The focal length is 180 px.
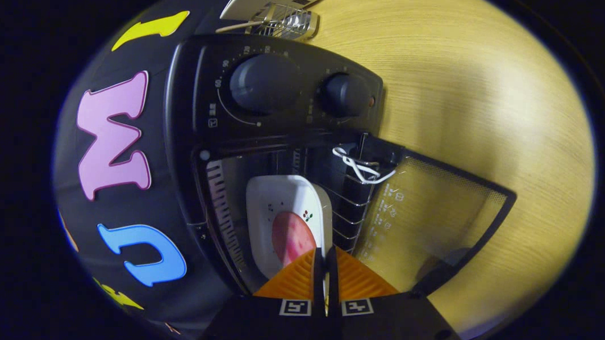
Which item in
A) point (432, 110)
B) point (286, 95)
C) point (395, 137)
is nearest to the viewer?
point (286, 95)

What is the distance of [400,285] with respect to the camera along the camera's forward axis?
0.168 m

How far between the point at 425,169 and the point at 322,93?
0.126m

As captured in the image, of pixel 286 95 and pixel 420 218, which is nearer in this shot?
pixel 286 95

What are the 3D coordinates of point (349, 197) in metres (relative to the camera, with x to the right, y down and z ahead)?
(0.043, 0.030, 0.167)

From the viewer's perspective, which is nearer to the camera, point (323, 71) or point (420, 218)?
point (323, 71)

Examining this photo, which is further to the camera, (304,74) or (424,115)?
(424,115)

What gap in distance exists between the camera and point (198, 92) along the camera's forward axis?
7.2 centimetres

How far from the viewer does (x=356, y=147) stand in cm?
15.7

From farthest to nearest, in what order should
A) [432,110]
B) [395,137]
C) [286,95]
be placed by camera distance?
[395,137]
[432,110]
[286,95]

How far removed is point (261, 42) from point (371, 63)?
154 millimetres

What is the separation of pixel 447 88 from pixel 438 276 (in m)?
0.243

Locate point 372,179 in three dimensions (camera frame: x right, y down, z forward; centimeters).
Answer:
(5.9, 0.9, 14.6)

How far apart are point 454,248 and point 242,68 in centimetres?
25.1

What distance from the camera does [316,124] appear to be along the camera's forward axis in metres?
0.122

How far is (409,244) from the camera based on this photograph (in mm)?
163

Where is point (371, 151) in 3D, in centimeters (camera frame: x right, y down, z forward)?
(6.0, -1.9, 15.3)

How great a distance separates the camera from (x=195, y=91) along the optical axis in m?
0.070

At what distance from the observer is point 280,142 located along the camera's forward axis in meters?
0.112

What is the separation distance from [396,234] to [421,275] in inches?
3.08

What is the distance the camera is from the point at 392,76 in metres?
0.158

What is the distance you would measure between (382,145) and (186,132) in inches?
5.75

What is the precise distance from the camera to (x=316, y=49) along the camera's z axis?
97 millimetres
